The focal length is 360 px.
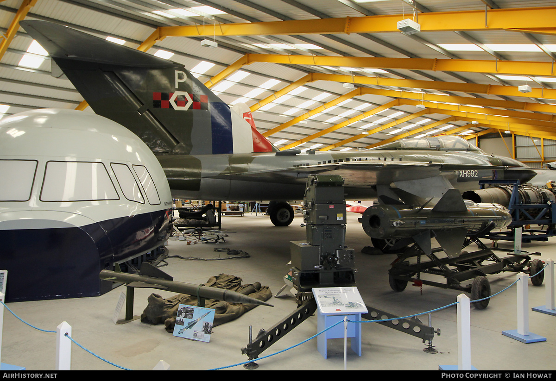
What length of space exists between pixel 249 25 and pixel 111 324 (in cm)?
1281

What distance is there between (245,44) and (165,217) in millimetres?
13399

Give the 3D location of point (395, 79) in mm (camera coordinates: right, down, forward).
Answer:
(6828, -6439, 20703)

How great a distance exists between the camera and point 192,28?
603 inches

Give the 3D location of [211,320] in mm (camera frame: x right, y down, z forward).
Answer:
(-715, 1400, 3844)

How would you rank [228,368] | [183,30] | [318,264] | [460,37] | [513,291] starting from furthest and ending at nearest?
[183,30] → [460,37] → [513,291] → [318,264] → [228,368]

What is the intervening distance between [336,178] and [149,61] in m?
6.61

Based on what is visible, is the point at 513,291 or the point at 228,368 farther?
the point at 513,291

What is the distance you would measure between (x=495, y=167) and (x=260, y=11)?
31.8 ft

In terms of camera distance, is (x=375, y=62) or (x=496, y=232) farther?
(x=375, y=62)

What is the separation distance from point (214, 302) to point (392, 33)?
12.4m

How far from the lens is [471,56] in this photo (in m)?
14.4

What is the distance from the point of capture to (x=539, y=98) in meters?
20.0

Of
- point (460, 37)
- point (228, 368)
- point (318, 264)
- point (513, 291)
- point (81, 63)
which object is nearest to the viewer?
point (228, 368)

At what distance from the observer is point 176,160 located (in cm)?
908

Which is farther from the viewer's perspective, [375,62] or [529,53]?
[375,62]

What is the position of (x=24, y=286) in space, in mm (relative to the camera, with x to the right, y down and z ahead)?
(-3569, 1352, 5039)

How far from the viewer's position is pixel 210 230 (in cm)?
1446

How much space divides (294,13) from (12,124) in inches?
406

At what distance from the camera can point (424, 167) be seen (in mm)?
5766

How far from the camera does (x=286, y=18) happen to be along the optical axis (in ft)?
44.6

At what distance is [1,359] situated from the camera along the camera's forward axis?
135 inches

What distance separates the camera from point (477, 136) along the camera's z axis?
157ft
